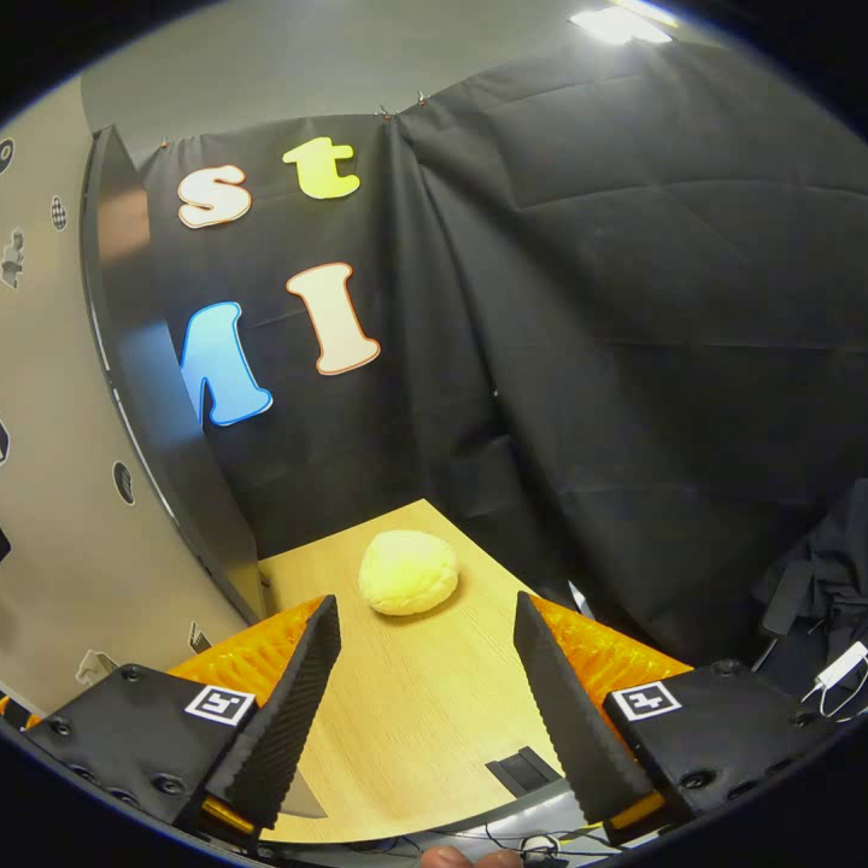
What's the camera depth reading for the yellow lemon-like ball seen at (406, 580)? Around 21.8 in.
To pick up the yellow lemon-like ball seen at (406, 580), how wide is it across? Just about 6.1 in.
